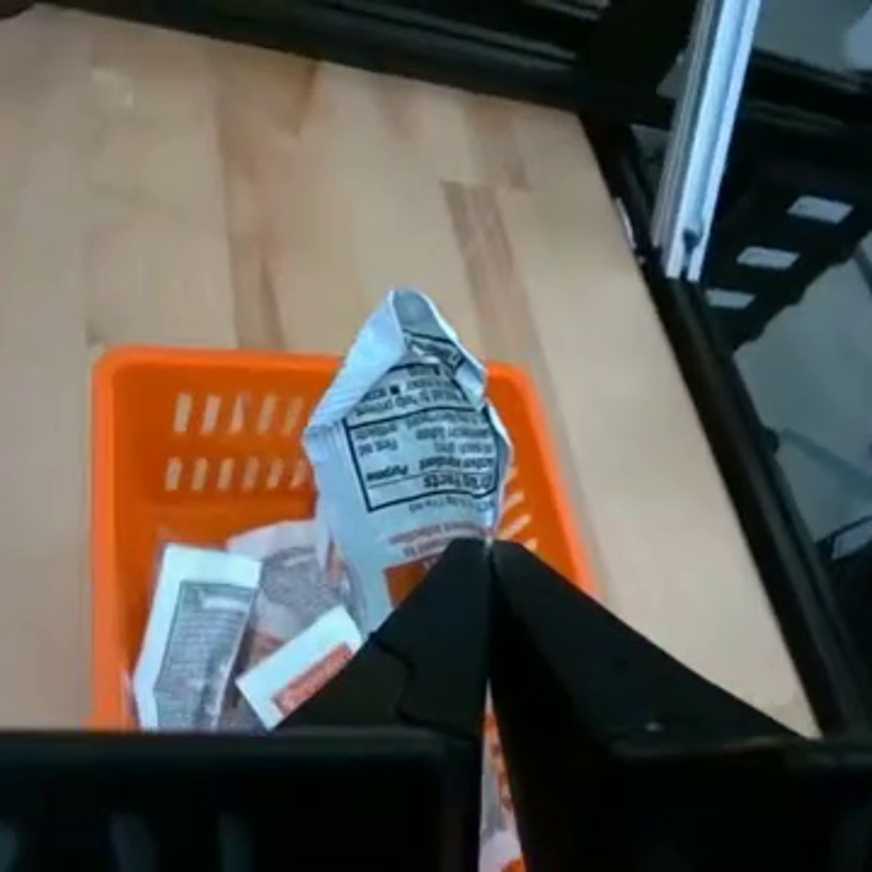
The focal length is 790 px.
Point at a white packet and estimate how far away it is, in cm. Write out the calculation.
Pixel: (207, 580)
Opposite edges: (147, 631), (236, 651)
Apparent size = sqrt((236 - 147)^2 + (651 - 631)^2) = 91 px
Physical size: about 2.1 cm
Depth = focal length * physical size / apparent size = 790 * 2.1 / 91 = 18.2 cm
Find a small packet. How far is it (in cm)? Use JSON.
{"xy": [294, 674], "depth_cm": 18.9}
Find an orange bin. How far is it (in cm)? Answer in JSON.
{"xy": [202, 475], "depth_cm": 21.2}
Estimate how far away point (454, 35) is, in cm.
36.8
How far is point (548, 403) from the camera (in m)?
0.30
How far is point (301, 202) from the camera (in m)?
0.30
